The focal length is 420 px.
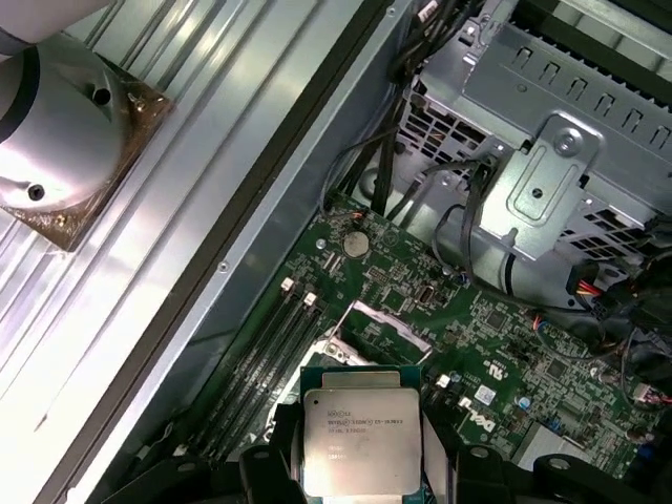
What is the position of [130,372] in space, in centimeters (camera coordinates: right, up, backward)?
(-8.7, -4.9, -17.5)

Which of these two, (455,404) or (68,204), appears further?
(68,204)

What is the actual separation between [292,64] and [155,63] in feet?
0.40

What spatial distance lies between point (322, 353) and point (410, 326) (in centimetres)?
7.0

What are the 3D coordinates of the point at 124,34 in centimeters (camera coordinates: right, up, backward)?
(-19.1, 20.2, -37.0)

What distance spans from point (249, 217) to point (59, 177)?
9.13 inches

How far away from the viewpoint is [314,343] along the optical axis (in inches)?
12.53

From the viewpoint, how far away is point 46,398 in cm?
35.3

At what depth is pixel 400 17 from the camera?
0.613 feet

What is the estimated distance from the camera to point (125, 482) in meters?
0.27

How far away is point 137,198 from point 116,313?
0.10 metres

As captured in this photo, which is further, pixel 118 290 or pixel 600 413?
pixel 118 290

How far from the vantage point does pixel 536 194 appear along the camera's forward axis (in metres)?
0.25

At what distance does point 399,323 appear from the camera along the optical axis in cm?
31.5

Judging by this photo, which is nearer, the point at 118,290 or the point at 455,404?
the point at 455,404

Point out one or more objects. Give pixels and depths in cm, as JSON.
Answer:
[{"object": "cpu", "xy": [357, 439], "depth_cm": 14.5}]

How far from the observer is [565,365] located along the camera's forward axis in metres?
0.32

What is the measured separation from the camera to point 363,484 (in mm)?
144
